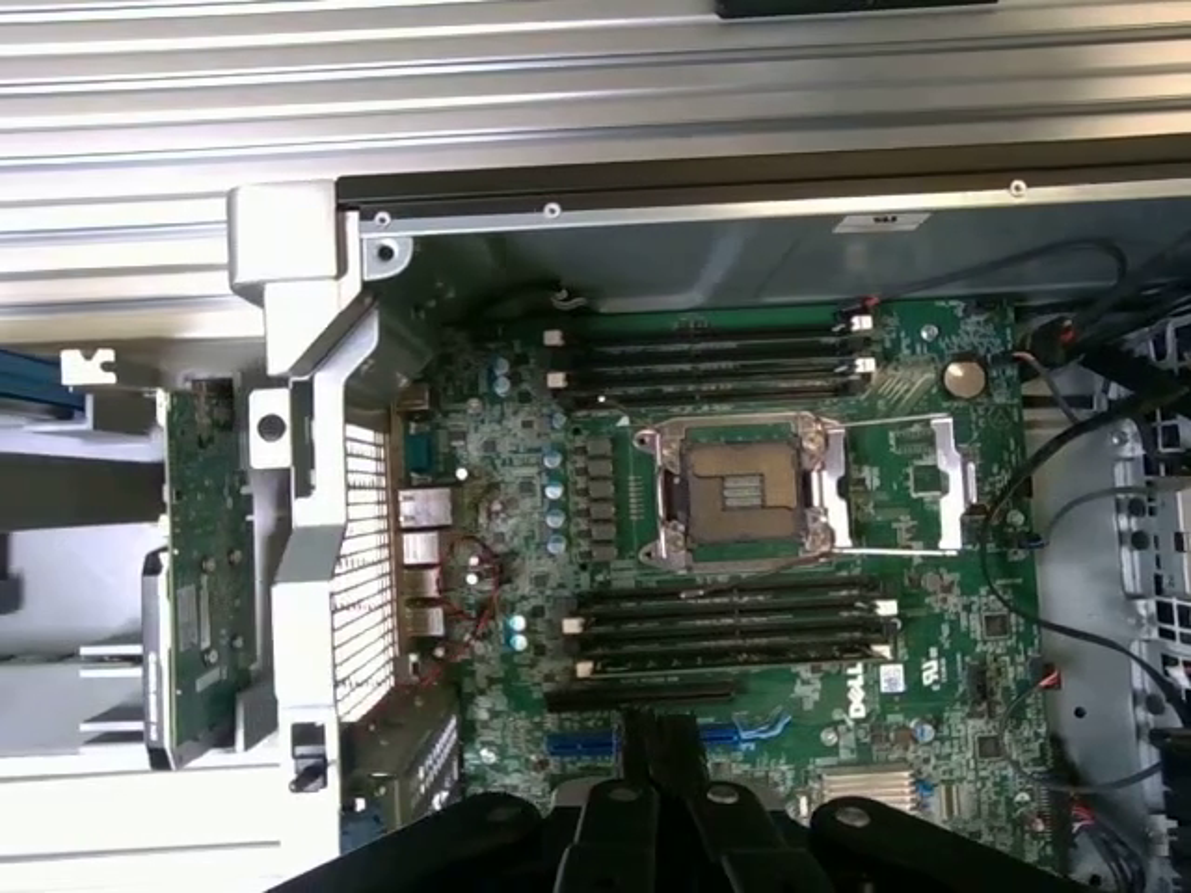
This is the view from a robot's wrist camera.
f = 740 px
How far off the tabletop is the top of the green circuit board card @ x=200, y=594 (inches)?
3.1
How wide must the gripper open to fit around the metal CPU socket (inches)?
2.1
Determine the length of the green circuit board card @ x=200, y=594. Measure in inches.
6.3
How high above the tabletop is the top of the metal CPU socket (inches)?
0.6
